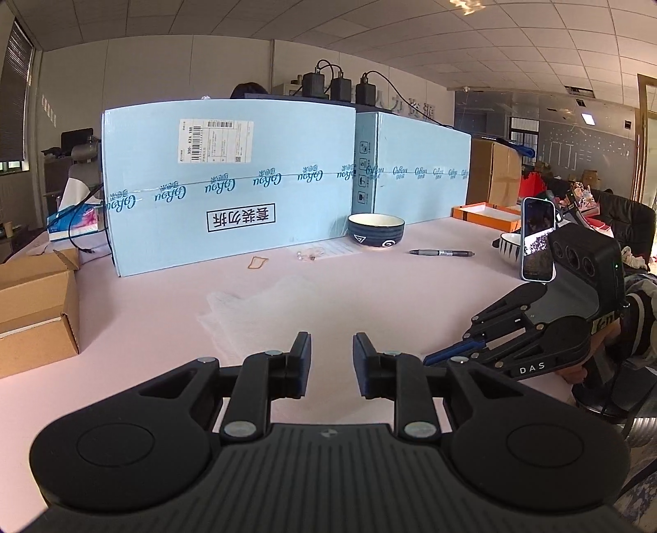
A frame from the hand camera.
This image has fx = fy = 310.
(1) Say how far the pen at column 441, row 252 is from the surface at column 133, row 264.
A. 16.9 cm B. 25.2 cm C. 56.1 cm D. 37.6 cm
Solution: C. 56.1 cm
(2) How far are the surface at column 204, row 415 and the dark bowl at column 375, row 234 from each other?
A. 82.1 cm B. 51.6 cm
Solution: B. 51.6 cm
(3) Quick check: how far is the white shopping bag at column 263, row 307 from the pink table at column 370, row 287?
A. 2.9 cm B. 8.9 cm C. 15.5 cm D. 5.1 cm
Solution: C. 15.5 cm
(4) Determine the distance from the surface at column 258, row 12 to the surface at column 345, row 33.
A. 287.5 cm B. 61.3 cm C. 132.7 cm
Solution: C. 132.7 cm
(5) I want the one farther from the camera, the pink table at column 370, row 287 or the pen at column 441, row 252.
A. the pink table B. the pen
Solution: B. the pen
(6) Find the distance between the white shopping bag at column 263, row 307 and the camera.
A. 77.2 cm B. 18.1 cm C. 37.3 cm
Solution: C. 37.3 cm
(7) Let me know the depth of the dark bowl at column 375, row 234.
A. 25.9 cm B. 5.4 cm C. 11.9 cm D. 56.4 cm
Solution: D. 56.4 cm
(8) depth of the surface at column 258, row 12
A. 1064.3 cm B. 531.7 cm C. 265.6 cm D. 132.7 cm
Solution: C. 265.6 cm
